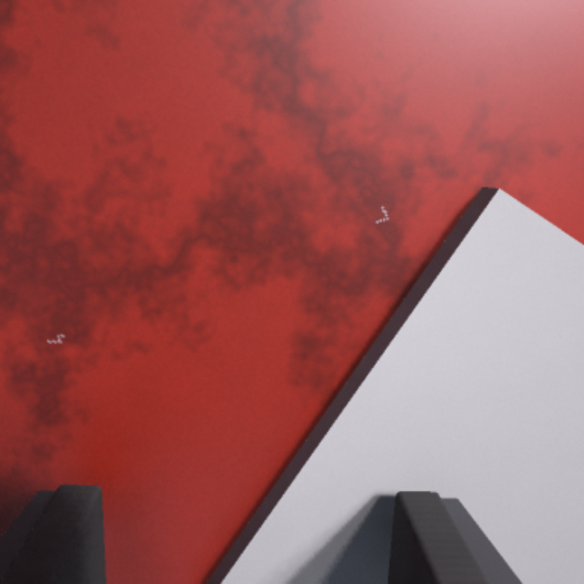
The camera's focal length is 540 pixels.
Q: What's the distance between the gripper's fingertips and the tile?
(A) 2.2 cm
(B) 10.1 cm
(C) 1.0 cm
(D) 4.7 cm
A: D
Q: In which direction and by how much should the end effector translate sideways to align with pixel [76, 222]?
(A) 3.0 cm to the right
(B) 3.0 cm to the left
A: B
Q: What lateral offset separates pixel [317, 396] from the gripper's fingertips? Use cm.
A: 1.3 cm to the right
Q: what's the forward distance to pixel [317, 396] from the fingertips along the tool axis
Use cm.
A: 1.0 cm
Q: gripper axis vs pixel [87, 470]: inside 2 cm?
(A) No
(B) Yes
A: A
